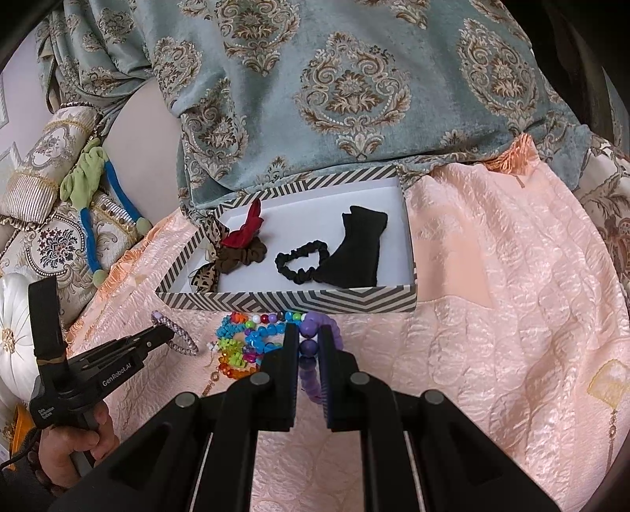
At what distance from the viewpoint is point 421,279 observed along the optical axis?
0.680 feet

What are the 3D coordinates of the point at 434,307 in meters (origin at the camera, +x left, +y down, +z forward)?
(-0.108, 0.032, 0.180)

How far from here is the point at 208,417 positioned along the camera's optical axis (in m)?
0.062

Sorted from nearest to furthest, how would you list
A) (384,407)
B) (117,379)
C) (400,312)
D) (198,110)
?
(384,407)
(117,379)
(400,312)
(198,110)

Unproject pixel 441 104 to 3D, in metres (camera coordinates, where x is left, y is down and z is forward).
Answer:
(-0.223, -0.269, 0.277)

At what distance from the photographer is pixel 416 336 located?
0.559 ft

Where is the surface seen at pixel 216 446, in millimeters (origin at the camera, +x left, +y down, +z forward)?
(23, 46, 47)

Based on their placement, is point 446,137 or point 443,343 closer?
point 443,343

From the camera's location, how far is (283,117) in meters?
0.404

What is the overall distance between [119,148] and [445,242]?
1.014 meters

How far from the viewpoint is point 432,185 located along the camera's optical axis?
0.935ft

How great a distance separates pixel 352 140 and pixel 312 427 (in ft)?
1.367

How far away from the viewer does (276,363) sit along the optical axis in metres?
0.088

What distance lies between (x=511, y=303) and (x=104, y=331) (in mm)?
527

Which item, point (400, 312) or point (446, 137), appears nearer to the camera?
point (400, 312)

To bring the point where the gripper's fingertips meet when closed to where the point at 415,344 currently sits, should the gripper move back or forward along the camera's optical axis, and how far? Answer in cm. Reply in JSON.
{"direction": "forward", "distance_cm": 3.6}

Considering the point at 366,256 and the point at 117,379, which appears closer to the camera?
the point at 117,379

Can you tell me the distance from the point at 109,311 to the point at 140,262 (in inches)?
6.12

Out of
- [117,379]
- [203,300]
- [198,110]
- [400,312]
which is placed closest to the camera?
[117,379]

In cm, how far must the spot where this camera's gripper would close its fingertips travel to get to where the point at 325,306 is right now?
8.2

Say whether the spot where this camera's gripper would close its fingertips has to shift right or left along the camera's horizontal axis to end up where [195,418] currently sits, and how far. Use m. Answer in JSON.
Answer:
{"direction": "left", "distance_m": 0.034}

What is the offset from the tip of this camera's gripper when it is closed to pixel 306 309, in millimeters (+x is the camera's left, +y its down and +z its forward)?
(-1, 1, 92)

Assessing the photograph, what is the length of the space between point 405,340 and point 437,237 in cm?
11.8

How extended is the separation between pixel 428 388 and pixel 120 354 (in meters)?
0.231

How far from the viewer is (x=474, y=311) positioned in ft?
0.514

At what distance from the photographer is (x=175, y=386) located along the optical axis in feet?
0.688

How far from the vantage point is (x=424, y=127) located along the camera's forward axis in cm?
31.5
